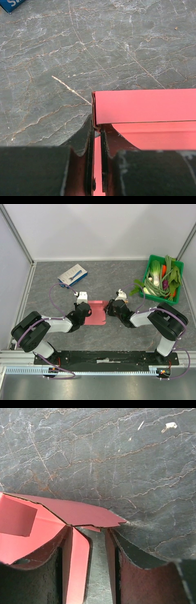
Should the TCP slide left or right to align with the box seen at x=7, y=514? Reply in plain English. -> Left, no doubt.
